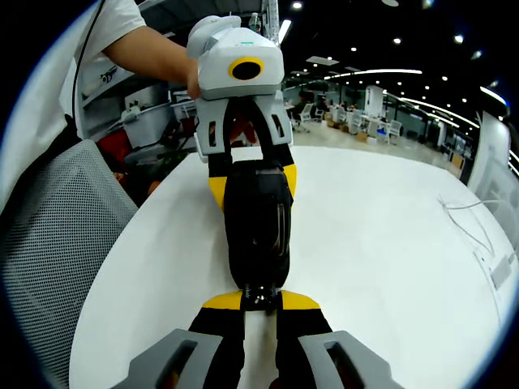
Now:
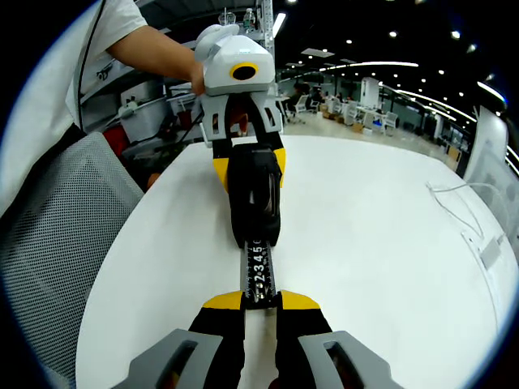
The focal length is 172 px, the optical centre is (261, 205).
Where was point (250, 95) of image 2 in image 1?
[254, 99]
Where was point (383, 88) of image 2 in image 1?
[387, 96]
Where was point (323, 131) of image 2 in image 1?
[327, 140]
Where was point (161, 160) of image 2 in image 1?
[164, 166]
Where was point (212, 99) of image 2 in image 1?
[209, 104]
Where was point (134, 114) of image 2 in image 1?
[136, 119]
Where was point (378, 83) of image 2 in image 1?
[382, 91]
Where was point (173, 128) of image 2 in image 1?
[176, 135]
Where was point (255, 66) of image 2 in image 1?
[260, 62]
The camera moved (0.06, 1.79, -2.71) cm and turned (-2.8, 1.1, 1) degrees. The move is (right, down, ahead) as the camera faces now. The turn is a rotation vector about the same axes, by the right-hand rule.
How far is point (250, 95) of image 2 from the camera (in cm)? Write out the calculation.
In image 1: (254, 99)
Lens distortion: too large to triangulate
Depth by eye: about 17.9 cm
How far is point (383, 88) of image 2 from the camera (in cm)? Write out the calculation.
In image 1: (387, 96)
Lens distortion: too large to triangulate
Depth by eye: about 322.4 cm
